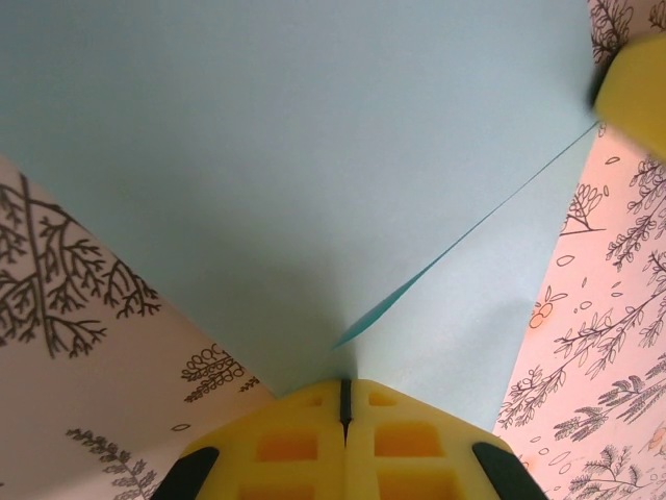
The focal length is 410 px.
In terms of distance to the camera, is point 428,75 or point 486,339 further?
point 486,339

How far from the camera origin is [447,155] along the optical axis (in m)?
0.080

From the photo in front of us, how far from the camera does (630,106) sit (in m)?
0.080

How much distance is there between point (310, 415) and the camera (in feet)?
0.243

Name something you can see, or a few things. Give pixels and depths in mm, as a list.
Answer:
- paper [260,156]: 65 mm

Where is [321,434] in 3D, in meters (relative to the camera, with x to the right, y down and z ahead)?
(-0.003, 0.031, 0.068)

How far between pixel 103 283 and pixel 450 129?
0.066 metres

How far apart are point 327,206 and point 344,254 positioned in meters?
0.011

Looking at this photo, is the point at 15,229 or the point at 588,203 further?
the point at 588,203

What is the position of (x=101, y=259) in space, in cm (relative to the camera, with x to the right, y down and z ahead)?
(-3.6, 0.1, 6.1)

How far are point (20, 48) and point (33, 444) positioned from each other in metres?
0.062

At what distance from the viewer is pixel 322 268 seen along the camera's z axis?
78 mm

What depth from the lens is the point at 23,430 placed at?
6.7 cm

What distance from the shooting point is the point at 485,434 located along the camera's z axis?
6.6cm

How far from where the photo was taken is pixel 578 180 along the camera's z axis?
0.098 metres

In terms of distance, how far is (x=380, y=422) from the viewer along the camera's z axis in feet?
0.233

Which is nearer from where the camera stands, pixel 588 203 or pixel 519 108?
pixel 519 108

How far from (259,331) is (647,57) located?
91 millimetres
